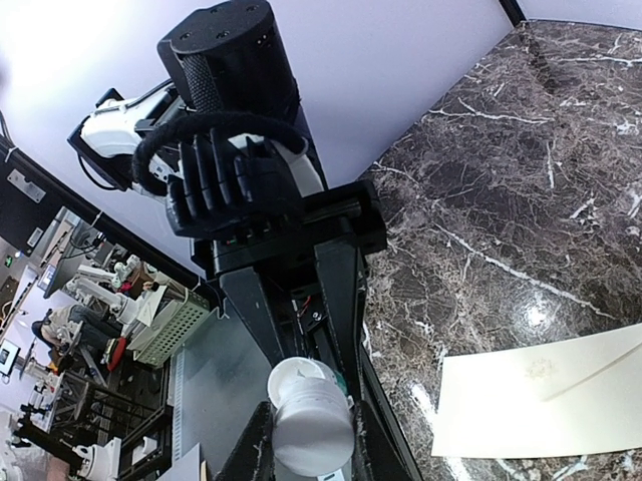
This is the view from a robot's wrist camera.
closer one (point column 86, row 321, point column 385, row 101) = point column 385, row 101
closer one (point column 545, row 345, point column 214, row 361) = point column 545, row 345
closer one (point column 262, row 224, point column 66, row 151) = point column 262, row 224
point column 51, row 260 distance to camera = 357.2 centimetres
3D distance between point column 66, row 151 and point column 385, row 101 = 67.3 centimetres
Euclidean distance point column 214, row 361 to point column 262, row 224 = 61.6 centimetres
